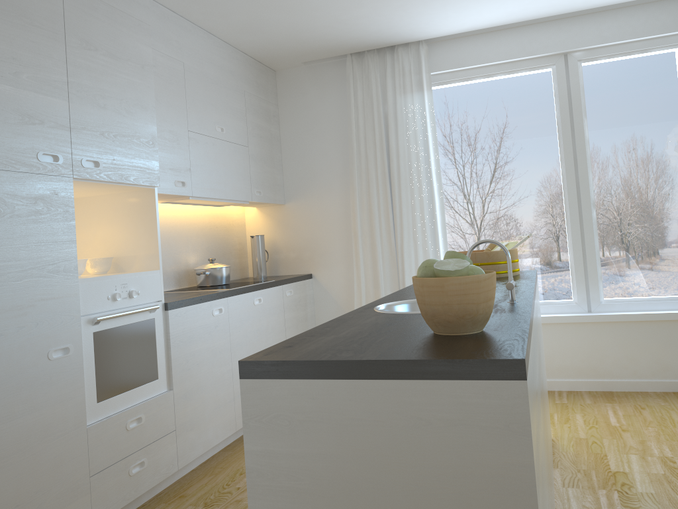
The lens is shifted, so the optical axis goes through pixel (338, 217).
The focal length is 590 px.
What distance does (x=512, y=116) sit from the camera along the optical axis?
4489 mm

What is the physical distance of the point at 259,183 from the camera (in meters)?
4.58

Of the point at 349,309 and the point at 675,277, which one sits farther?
the point at 349,309

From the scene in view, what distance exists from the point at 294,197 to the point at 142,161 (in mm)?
2140

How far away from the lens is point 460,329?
1.38m

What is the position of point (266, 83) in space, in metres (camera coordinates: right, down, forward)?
(-0.60, -1.11, 4.86)

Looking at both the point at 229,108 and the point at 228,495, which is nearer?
the point at 228,495

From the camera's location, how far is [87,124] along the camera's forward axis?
2582mm

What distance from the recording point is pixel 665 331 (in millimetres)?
4044

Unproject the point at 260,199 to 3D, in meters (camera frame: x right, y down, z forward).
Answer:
(-0.61, -0.14, 4.57)

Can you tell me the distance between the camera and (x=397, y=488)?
3.81 feet

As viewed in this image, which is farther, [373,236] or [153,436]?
[373,236]

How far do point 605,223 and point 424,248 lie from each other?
1.32 metres

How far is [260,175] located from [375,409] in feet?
11.7

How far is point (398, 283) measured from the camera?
4.57 m

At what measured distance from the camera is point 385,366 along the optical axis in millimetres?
1172

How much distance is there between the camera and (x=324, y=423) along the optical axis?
121 cm

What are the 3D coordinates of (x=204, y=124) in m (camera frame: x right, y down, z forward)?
(-0.89, -0.62, 3.88)

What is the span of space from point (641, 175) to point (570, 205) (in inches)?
20.5

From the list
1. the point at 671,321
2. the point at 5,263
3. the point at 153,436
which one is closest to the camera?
the point at 5,263

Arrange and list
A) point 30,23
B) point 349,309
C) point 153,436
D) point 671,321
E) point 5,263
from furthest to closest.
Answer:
point 349,309, point 671,321, point 153,436, point 30,23, point 5,263

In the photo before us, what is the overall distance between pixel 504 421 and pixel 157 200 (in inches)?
93.0

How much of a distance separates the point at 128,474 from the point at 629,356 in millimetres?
3336
